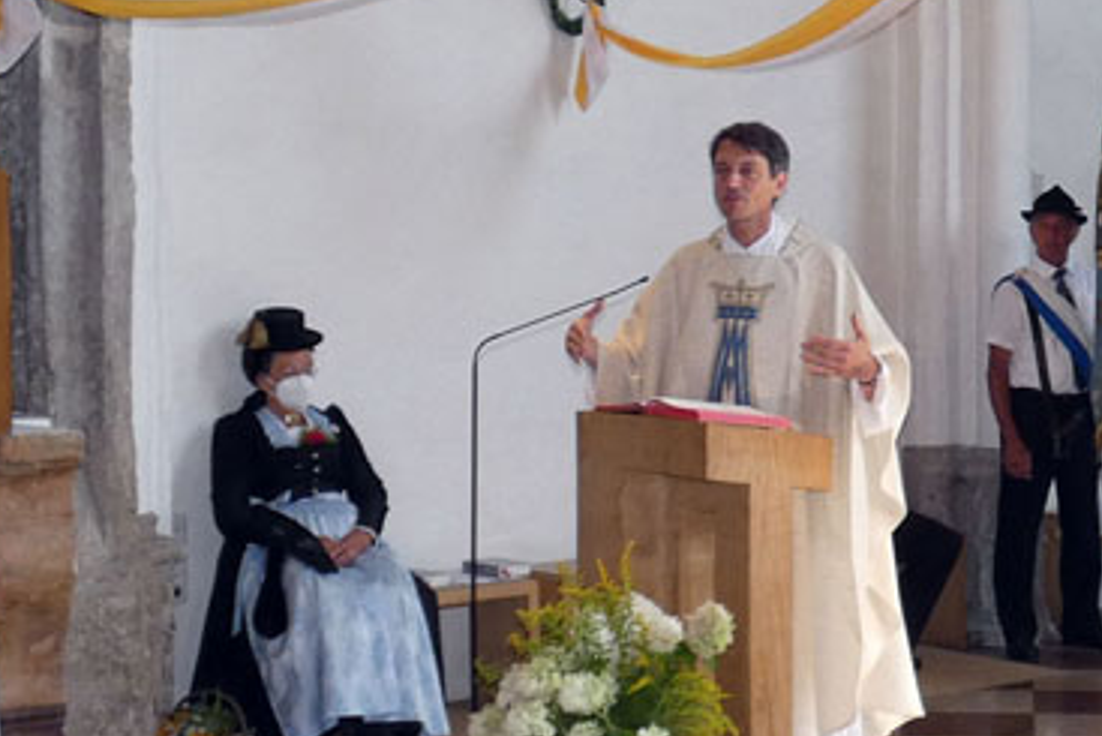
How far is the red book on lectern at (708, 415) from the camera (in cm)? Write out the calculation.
Endpoints: (640, 404), (793, 424)
Physical size ≈ 35.2 cm
Size in the image = √((793 − 640)² + (424 − 404)²) = 154 px
Focal length ≈ 2500 px
Distance from the camera = focal length × physical size ÷ size in the image = 2500 × 35.2 ÷ 154 = 571.4 cm
